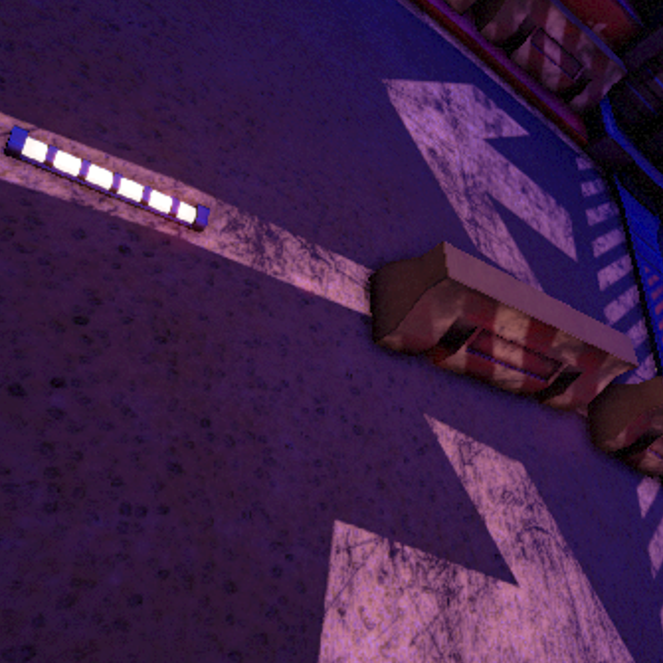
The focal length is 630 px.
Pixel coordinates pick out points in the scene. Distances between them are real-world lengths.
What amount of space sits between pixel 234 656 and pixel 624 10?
1042cm

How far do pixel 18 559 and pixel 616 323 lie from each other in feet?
23.0

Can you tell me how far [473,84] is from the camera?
8122 millimetres

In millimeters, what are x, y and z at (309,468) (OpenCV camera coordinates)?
(-123, 840, 3954)

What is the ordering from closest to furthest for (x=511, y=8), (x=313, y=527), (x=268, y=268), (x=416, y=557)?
(x=313, y=527)
(x=416, y=557)
(x=268, y=268)
(x=511, y=8)

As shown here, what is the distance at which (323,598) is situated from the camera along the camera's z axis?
363 cm

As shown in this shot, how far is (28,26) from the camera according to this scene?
407 centimetres

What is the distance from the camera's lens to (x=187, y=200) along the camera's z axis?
168 inches

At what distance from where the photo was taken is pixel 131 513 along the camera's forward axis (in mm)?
3191

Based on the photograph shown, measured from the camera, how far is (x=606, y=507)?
5.82 m

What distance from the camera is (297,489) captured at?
12.6ft

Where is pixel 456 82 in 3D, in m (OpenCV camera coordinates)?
(1.58, -3.14, 7.80)

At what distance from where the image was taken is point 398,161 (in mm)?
6140

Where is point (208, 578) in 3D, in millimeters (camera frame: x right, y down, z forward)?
(-613, 1252, 3287)

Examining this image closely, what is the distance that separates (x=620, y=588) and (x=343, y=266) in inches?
145

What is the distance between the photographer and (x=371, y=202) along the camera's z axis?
5556mm

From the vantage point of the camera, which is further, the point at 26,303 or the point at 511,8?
the point at 511,8

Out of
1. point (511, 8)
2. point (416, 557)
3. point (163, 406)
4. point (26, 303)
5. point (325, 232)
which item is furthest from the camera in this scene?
point (511, 8)

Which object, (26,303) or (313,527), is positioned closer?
(26,303)

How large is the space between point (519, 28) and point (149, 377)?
7.75 metres

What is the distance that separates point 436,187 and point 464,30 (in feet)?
10.8

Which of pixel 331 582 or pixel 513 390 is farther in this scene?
pixel 513 390

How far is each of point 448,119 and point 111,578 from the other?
6011 millimetres
